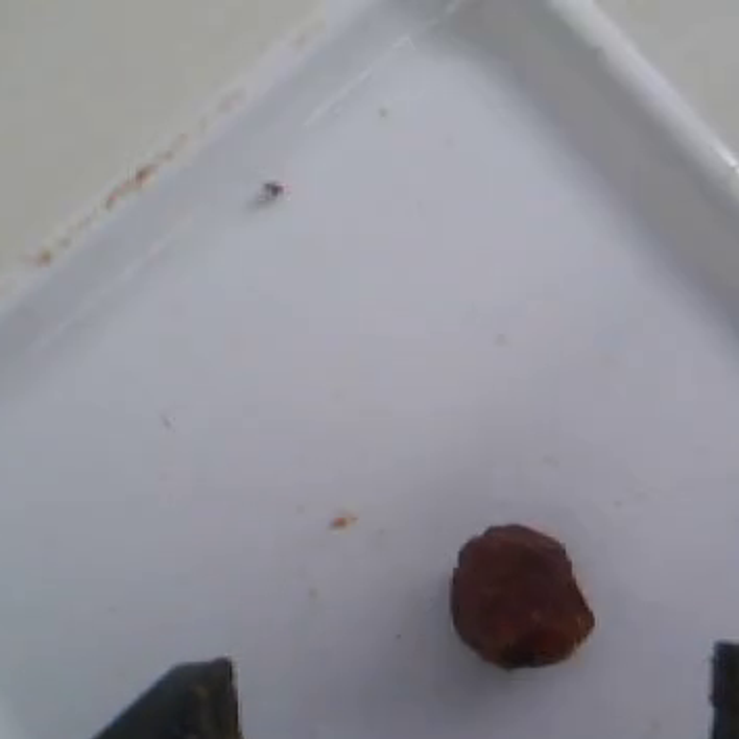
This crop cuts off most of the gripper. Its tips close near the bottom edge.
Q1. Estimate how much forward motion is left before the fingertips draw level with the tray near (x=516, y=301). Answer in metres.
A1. 0.101 m.

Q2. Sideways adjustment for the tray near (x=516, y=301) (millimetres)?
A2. Right by 11 mm.

